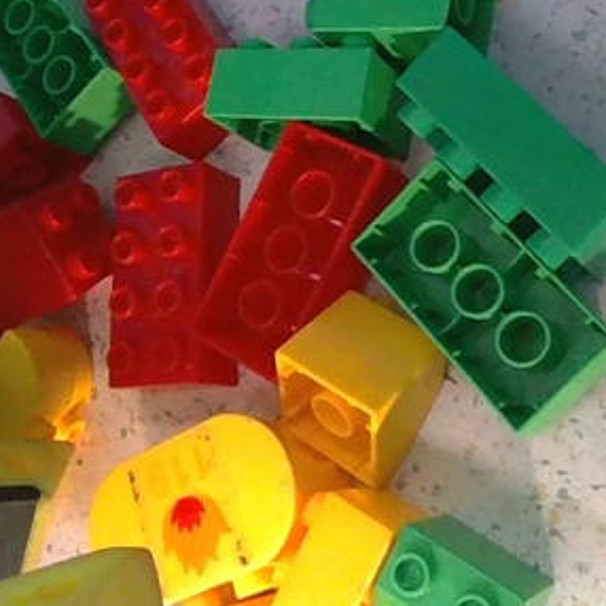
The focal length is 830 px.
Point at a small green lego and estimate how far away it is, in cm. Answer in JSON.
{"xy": [539, 179], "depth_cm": 18.5}
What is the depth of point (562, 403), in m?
0.189
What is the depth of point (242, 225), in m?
0.222
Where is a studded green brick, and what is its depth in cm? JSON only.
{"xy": [530, 346], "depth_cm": 19.5}
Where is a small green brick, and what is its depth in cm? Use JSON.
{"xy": [454, 596], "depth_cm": 17.8}
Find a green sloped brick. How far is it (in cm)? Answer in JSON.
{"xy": [337, 92], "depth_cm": 20.9}
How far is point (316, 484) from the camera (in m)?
0.201
